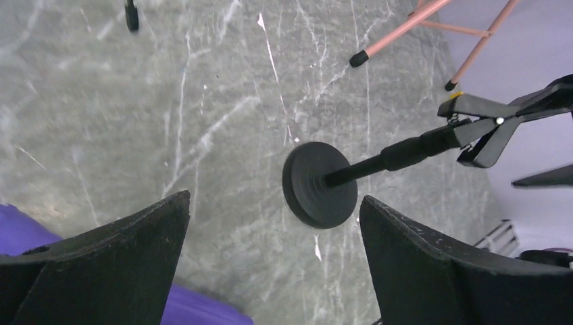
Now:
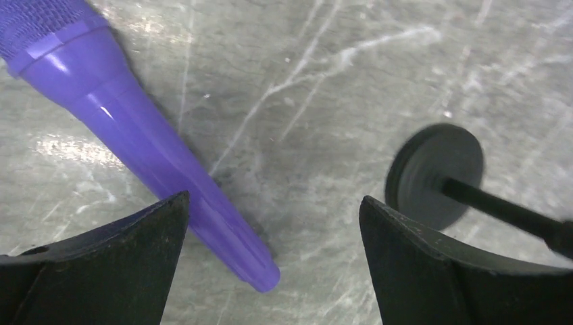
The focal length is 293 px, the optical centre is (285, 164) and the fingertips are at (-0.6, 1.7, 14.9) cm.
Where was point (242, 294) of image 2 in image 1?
out of view
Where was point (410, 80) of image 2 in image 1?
[258, 132]
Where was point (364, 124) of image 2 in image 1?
[246, 176]
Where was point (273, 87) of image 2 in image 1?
[166, 186]
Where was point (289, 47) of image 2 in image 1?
[162, 155]
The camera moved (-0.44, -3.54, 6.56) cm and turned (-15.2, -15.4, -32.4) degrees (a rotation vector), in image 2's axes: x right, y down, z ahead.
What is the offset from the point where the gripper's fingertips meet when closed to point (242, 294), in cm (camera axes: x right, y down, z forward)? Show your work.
Same point in image 1: out of view, so can't triangulate
Depth by eye: about 25.1 cm
Right of the camera = (x - centre x) * depth / focal length = (242 - 285) * 25.1 / 293 = -3.7 cm
Down from the camera = (y - centre y) * depth / focal length = (294 - 164) * 25.1 / 293 = 11.1 cm
Offset = (right, down, depth) - fingertips = (-3.7, 11.1, 25.1) - (-0.6, 1.7, 14.9) = (-3.1, 9.4, 10.2) cm
Would the fingertips close on that exact spot? no
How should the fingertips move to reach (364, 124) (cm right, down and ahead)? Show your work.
Same point in image 1: (246, 176)
Lens distortion: small
With the camera's turn undone = (246, 176) rotated by (15.2, 15.4, 32.4) degrees = (343, 99)
Disparity in y = 99 - 124 = -25 px
Pixels from centre = 99 - 164 = -65 px
Depth = (focal length * move down - pixels from centre * move ahead) / disparity = (293 * (-3.54) - (-65) * 6.56) / (-25) = (-1037.22 - (-426.4)) / (-25) = -610.82 / (-25) = 24.4 cm
Right of the camera = (x - centre x) * depth / focal length = (364 - 285) * 24.4 / 293 = 6.6 cm
Down from the camera = (y - centre y) * depth / focal length = (124 - 164) * 24.4 / 293 = -3.3 cm
Offset = (right, down, depth) - fingertips = (6.6, -3.3, 24.4) - (-0.6, 1.7, 14.9) = (7.2, -5.0, 9.5) cm
Would the fingertips close on that exact spot? no
